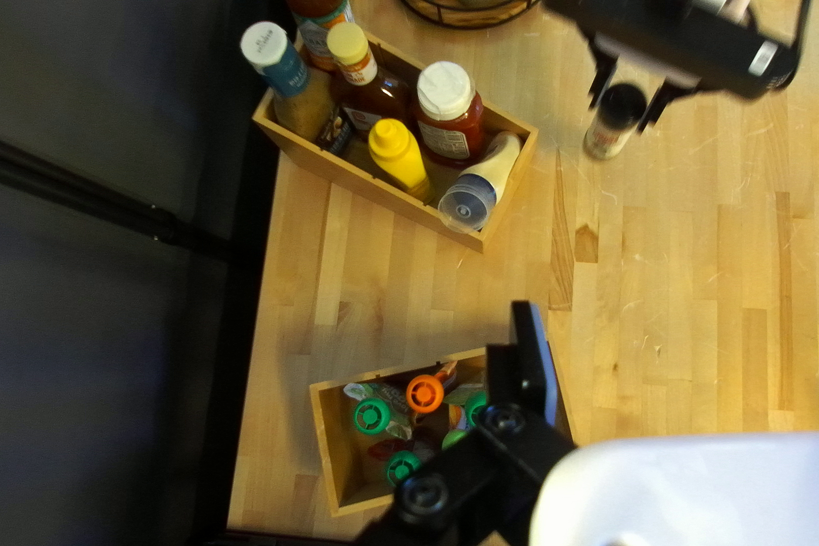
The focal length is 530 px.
Does the right half of the photo contain less or more of the black-capped spice jar than the left half?
A) less
B) more
B)

Which side of the image has the black-capped spice jar in it, left or right?
A) right
B) left
A)

